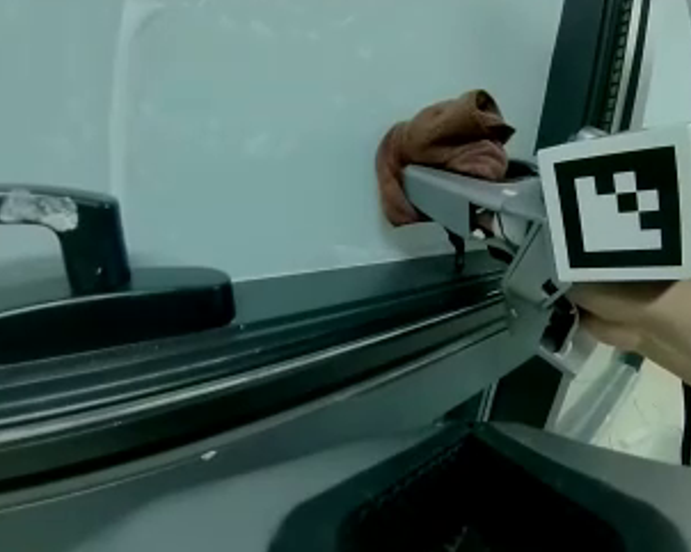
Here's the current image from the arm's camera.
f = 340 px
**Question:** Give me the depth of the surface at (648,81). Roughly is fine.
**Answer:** 27 centimeters

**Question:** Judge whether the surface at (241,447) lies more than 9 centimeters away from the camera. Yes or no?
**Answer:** yes

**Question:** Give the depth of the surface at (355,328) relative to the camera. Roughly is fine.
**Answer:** 20 centimeters

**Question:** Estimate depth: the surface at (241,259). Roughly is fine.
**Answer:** 23 centimeters

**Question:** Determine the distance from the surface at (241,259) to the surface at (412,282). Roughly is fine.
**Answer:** 12 centimeters

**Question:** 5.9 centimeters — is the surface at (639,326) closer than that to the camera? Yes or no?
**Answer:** no

